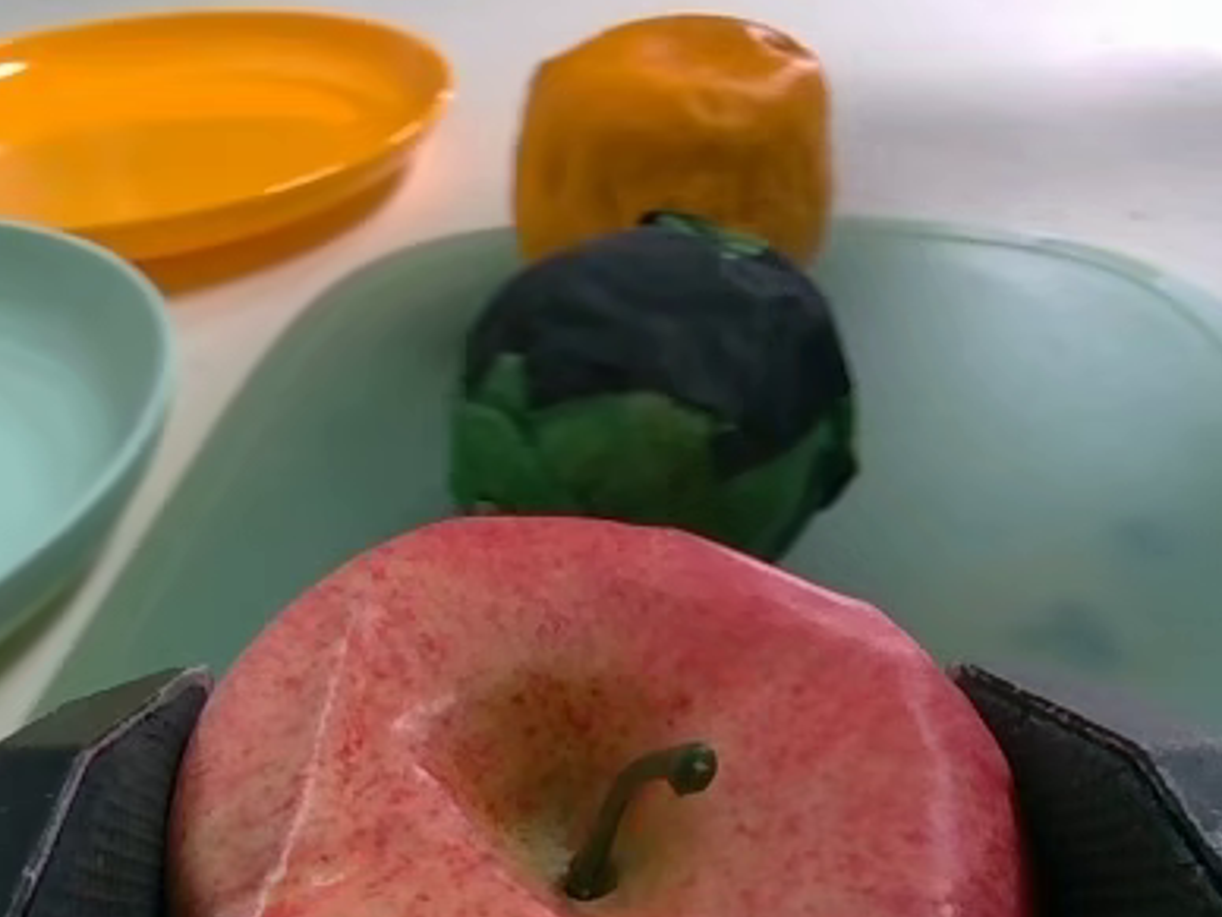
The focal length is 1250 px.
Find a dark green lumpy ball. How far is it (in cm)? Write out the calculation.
Position in the image: (659, 379)
Edge pixels: (471, 346), (853, 410)
Size in the image = sqrt((853 - 471)^2 + (410 - 346)^2) = 387 px
Real size: about 5.4 cm
Depth = focal length * real size / size in the image = 1250 * 5.4 / 387 = 17.4 cm
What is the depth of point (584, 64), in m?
0.25
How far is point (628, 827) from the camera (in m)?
0.08
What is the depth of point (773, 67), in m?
0.24
